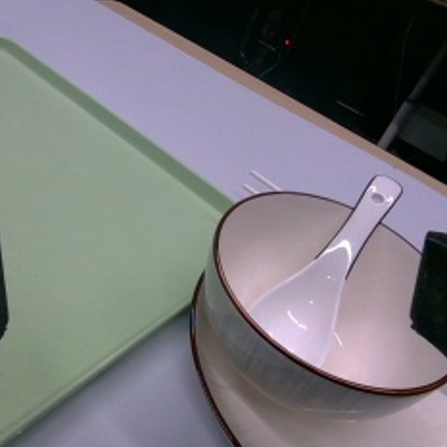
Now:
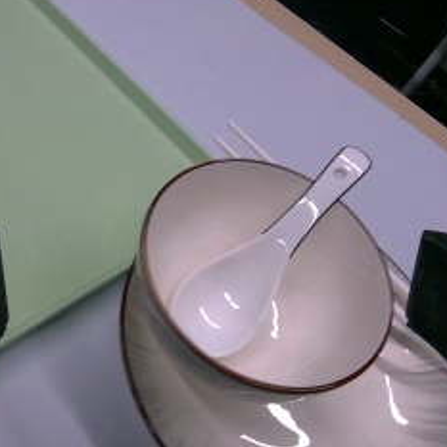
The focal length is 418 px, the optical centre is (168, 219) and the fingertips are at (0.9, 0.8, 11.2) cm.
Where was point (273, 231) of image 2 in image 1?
[325, 255]
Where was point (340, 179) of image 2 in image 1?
[378, 203]
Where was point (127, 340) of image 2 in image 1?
[204, 373]
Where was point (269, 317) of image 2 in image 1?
[335, 344]
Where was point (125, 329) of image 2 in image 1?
[199, 361]
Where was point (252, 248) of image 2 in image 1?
[308, 273]
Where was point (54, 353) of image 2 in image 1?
[121, 400]
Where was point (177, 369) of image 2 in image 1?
[250, 405]
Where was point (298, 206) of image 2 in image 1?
[344, 230]
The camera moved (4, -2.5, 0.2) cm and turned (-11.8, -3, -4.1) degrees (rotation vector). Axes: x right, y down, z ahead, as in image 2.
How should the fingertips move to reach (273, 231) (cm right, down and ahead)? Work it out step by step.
Match in image 1: (325, 255)
Lens distortion: small
With the camera's turn undone = (325, 255) rotated by (11.8, 3, 4.1) degrees = (351, 181)
Disparity in x = 351 - 273 = 78 px
Pixels from centre = 351 - 168 = 183 px
Depth = (focal length * move right - pixels from centre * move ahead) / disparity = (418 * 4 - 183 * 0.2) / 78 = (1672 - 36.6) / 78 = 1635.4 / 78 = 21.0 cm
Right of the camera = (x - centre x) * depth / focal length = (273 - 168) * 21.0 / 418 = 5.3 cm
Down from the camera = (y - centre y) * depth / focal length = (231 - 219) * 21.0 / 418 = 0.6 cm
From the fingertips = (right, down, depth) - fingertips = (5.3, 0.6, 21.0) - (0.9, 0.8, 11.2) = (4.4, -0.2, 9.8) cm
Is that point where the fingertips would close? no
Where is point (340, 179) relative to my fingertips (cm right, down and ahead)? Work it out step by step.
Match in image 1: (378, 203)
Lens distortion: small
With the camera's turn undone = (378, 203) rotated by (11.8, 3, 4.1) degrees = (416, 130)
Disparity in x = 416 - 340 = 76 px
Pixels from centre = 416 - 168 = 248 px
Depth = (focal length * move right - pixels from centre * move ahead) / disparity = (418 * 4 - 248 * 0.2) / 76 = (1672 - 49.6) / 76 = 1622.4 / 76 = 21.3 cm
Right of the camera = (x - centre x) * depth / focal length = (340 - 168) * 21.3 / 418 = 8.8 cm
Down from the camera = (y - centre y) * depth / focal length = (179 - 219) * 21.3 / 418 = -2.0 cm
From the fingertips = (right, down, depth) - fingertips = (8.8, -2.0, 21.3) - (0.9, 0.8, 11.2) = (7.9, -2.8, 10.1) cm
Is that point where the fingertips would close? no
